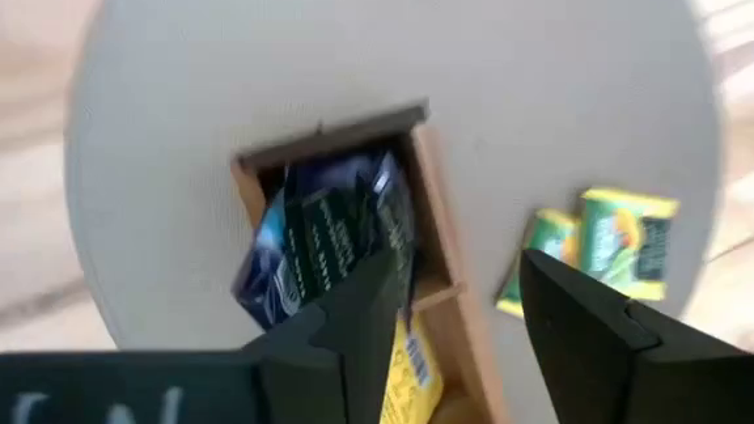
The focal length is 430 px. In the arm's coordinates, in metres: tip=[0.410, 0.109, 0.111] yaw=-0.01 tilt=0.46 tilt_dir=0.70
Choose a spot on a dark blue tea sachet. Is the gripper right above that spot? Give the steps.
Dark blue tea sachet: at (329, 237)
Going straight down, the gripper lands at: (392, 236)
Error right in the picture ≈ -0.025 m
Error up in the picture ≈ 0.002 m
Picture right, in the arm's axes = (cos(yaw), sin(yaw)) = (cos(-0.01), sin(-0.01)) = (1.000, -0.010)
Picture up, in the arm's axes = (-sin(yaw), cos(yaw)) = (0.010, 1.000)
Move = error right · picture right + error up · picture up = -0.025 · (1.000, -0.010) + 0.002 · (0.010, 1.000) = (-0.025, 0.002) m
Goal = tip + move = (0.410, 0.109) + (-0.025, 0.002) = (0.385, 0.111) m
Distance to move = √((-0.025)² + 0.002²) = 0.025 m
Lined up (within 0.02 m)? 0.025 ≥ 0.02, so no
